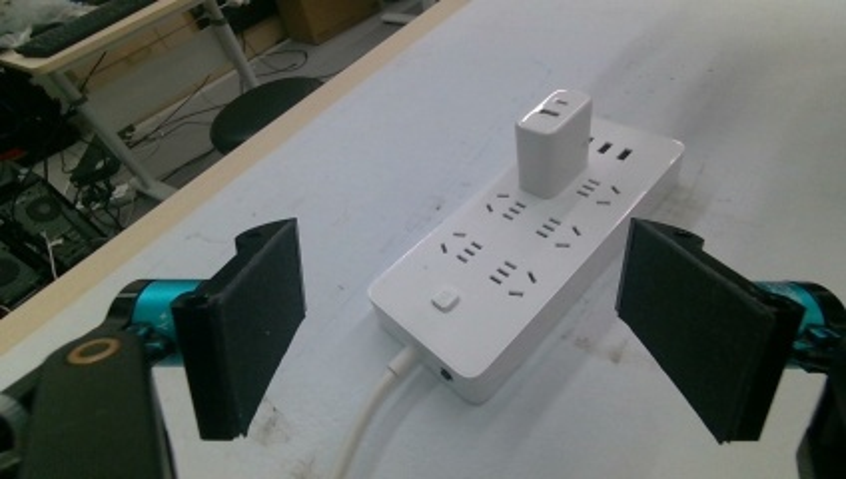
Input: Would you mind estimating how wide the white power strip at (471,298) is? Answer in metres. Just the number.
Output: 0.089
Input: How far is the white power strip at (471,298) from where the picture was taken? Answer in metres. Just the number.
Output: 0.233
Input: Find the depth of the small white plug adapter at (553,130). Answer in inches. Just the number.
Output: 9.4
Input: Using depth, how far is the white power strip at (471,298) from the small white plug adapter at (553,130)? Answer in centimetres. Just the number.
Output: 10.3
